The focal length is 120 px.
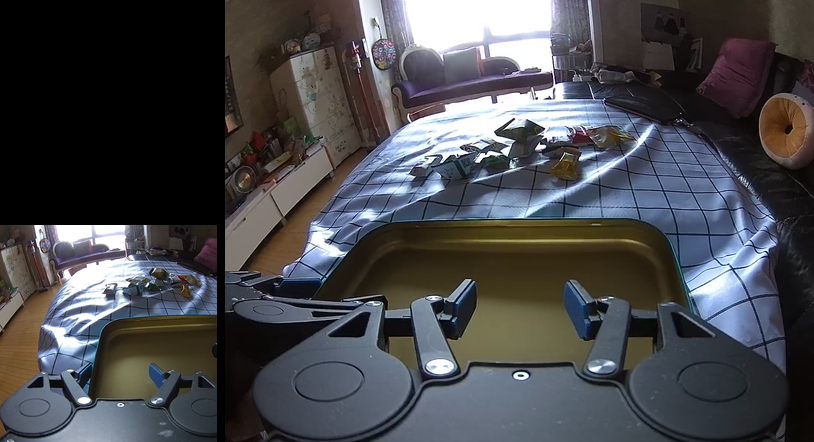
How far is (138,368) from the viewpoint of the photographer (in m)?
0.19

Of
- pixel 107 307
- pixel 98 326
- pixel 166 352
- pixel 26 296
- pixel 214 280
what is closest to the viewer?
pixel 166 352

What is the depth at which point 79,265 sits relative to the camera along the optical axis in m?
0.89

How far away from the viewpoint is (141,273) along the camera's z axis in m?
0.41

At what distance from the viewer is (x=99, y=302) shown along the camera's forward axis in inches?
12.57

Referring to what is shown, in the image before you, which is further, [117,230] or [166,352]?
[117,230]

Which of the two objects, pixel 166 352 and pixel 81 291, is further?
pixel 81 291

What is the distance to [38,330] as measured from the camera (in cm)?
133.5

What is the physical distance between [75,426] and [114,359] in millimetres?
165

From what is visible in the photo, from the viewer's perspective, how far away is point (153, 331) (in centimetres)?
23.5

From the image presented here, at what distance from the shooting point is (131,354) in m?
0.21

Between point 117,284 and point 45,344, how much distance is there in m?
0.27

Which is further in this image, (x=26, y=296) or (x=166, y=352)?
(x=26, y=296)

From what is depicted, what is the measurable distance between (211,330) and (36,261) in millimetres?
2855

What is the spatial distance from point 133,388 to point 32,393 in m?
0.14

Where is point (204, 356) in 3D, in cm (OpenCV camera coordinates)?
(16.9, 4.2, 17.3)

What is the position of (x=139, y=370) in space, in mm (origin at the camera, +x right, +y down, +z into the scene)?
(47, 57, 183)

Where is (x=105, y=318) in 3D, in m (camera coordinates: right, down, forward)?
(-0.007, -0.032, 0.259)

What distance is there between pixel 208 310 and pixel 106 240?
10.105 feet

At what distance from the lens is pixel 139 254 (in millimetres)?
1785

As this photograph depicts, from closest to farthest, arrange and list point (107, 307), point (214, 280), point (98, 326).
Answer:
point (98, 326) → point (107, 307) → point (214, 280)

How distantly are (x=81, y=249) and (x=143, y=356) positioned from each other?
9.655ft

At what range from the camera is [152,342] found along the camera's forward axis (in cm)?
21.9
